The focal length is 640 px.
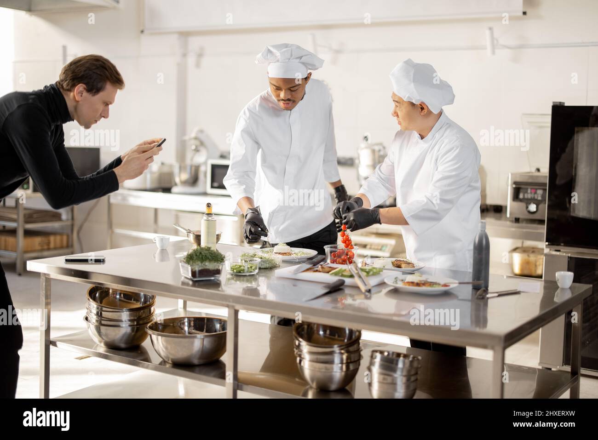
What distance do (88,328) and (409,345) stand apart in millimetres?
2468

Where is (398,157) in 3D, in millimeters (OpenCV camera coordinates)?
(495, -314, 3174)

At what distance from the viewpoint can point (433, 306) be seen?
2.13 m

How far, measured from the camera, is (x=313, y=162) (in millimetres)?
3510

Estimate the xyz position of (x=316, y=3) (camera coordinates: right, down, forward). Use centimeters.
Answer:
(16, -199, 586)

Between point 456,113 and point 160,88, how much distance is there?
10.6ft

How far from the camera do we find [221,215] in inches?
239

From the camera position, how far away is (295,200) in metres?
3.42

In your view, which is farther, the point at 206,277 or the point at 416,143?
the point at 416,143

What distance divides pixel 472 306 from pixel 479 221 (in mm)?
985

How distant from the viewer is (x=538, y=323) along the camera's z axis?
6.88 ft

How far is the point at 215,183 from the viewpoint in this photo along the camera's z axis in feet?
20.3

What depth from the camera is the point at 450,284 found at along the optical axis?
92.5 inches

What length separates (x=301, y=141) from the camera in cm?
343

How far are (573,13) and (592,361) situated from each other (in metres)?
2.64

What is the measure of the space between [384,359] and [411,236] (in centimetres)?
96

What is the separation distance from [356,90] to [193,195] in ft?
6.04

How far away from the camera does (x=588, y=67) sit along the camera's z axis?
16.0ft

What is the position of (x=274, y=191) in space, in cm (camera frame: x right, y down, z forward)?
(-13, -16, 345)
